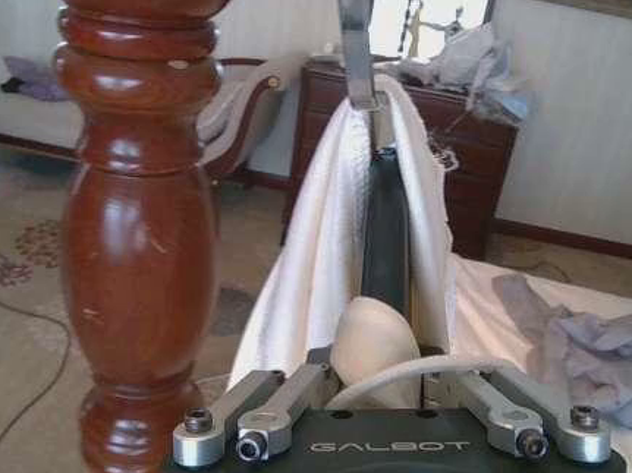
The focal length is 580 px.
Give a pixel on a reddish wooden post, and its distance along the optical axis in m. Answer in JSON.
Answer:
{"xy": [141, 236], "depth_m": 0.279}

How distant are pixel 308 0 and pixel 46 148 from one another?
1.59 metres

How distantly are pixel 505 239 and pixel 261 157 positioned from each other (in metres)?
1.55

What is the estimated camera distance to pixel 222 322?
2269 mm

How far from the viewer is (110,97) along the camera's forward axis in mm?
248

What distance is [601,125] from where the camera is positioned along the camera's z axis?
10.396 ft

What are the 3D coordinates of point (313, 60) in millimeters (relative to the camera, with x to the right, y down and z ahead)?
(-14, -900, 2954)

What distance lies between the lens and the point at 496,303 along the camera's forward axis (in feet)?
4.90

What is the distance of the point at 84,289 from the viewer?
288 mm

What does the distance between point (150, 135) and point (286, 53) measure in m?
2.95

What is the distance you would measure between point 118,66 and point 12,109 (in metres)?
3.24

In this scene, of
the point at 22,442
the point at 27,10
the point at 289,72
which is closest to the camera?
the point at 22,442

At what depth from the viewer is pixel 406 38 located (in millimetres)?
3111

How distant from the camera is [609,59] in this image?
3.03 metres

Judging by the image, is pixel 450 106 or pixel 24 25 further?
pixel 24 25

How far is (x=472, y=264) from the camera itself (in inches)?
65.87

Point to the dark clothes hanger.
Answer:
(383, 213)

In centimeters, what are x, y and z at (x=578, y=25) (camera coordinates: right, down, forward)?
(139.2, -112.0, 298.6)

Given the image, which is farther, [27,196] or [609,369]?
[27,196]
